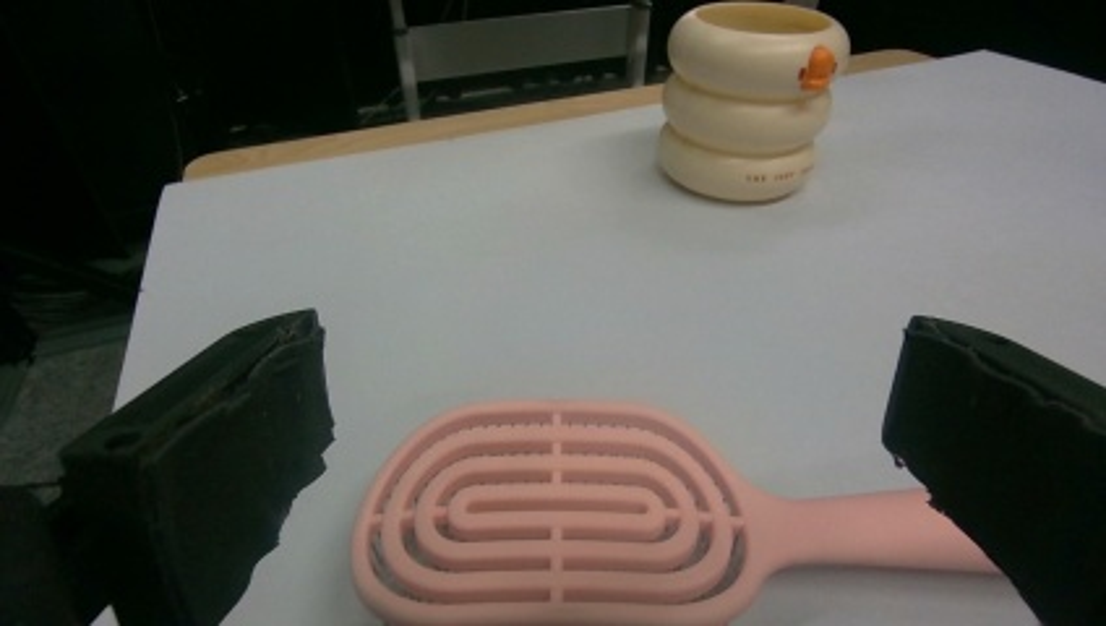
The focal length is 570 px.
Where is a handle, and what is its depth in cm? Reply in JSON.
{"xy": [872, 528], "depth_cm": 16.1}
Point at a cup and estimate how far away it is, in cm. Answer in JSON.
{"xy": [757, 53], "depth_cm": 30.2}
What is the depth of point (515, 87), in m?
2.085
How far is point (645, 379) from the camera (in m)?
0.244
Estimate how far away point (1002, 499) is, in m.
0.073
